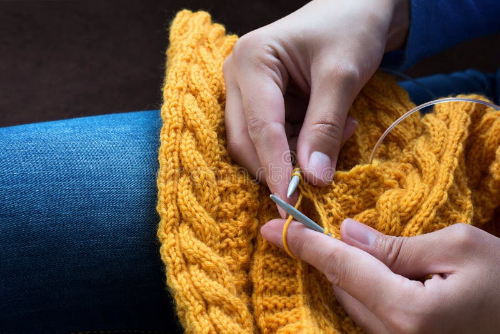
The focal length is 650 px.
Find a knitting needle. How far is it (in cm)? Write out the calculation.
Location: (297, 215)
Opposite edges: (270, 196), (330, 236)
Apparent span = √((330 − 270)² + (236 − 196)²) = 72 px
Physical span ≈ 3.6 cm
Distance from the camera = focal length × physical span / apparent span = 650 × 3.6 / 72 = 32.5 cm
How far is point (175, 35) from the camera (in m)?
0.394
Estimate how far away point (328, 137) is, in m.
0.340
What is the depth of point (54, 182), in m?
0.340
